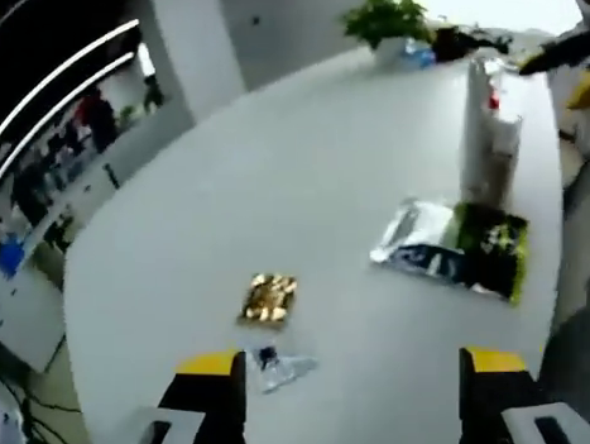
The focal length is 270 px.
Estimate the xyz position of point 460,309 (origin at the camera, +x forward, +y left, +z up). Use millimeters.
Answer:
(195, -144, -77)

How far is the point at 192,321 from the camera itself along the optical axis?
296 mm

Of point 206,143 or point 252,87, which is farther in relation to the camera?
point 252,87

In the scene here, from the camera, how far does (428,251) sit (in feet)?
0.815

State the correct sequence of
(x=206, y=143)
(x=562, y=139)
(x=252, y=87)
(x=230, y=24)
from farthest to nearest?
(x=252, y=87)
(x=230, y=24)
(x=562, y=139)
(x=206, y=143)

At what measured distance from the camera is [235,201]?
1.479 feet

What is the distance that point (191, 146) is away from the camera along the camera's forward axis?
0.824 metres

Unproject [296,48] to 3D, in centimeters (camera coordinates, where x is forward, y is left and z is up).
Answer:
(249.3, 7.1, 188.2)

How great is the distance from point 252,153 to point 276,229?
0.280 meters

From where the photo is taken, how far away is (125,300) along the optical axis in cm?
37.6

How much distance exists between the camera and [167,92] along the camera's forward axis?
2432 mm

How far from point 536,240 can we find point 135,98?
5.013 metres

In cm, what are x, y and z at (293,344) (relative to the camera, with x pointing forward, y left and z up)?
(23.3, 0.4, -11.4)

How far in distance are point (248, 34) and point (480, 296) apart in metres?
3.448

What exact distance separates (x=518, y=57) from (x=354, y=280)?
144.0cm

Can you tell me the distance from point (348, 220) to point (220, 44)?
283.3 cm

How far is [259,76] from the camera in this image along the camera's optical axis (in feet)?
9.937

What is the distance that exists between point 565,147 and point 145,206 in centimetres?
251.8

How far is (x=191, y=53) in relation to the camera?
2.121 meters

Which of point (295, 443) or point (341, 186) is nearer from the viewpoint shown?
point (295, 443)

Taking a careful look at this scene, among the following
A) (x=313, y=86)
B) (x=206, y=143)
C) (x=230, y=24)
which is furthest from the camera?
(x=230, y=24)

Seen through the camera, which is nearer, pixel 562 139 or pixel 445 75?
pixel 445 75

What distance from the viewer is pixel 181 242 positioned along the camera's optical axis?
0.426 m
